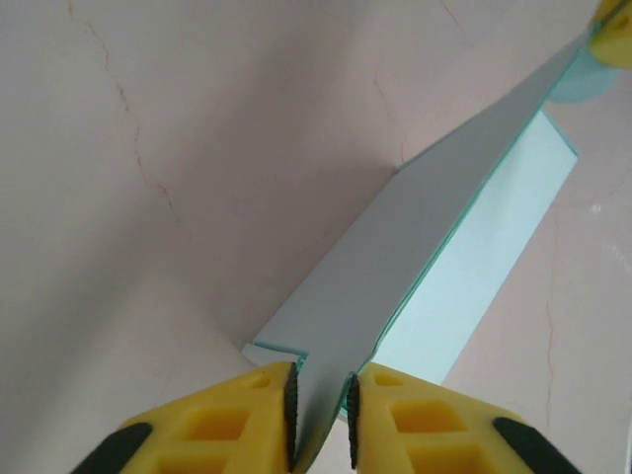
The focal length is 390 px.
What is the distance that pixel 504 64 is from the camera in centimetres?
31.6

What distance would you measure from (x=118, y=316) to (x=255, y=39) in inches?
7.49

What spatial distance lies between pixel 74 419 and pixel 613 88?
1.557 ft

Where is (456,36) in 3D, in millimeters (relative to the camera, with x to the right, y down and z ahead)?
(112, -161, 309)

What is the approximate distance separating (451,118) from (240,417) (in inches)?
10.72

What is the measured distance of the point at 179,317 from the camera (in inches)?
7.96

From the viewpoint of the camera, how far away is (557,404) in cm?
25.6

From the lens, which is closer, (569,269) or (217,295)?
(217,295)

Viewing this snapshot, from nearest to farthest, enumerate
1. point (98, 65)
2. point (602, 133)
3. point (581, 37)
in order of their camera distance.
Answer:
point (581, 37) < point (98, 65) < point (602, 133)

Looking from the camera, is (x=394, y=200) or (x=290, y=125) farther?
(x=290, y=125)

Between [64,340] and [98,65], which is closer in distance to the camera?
[64,340]

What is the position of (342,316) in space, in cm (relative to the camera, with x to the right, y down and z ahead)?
(0.9, 2.8, 13.7)

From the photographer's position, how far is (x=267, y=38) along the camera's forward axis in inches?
10.13

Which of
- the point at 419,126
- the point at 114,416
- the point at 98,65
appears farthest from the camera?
the point at 419,126

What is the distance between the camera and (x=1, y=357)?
177 millimetres

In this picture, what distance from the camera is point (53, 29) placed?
0.218 meters

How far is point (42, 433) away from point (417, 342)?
0.569 feet

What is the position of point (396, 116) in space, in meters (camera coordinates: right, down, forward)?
(0.056, -0.085, 0.273)

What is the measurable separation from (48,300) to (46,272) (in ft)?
0.047

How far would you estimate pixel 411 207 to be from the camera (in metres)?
0.175

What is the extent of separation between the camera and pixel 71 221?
0.650ft

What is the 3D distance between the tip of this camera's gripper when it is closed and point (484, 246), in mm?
84

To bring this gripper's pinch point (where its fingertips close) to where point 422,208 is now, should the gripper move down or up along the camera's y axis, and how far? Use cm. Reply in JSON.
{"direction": "up", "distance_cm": 4.6}

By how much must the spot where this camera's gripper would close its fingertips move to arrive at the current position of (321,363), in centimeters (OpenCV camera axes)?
(0.0, 0.4, 2.6)

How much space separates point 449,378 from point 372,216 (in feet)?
0.368

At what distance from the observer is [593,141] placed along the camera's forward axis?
326mm

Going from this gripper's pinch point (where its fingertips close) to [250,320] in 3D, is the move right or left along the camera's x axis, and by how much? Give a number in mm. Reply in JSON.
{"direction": "left", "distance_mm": 38}
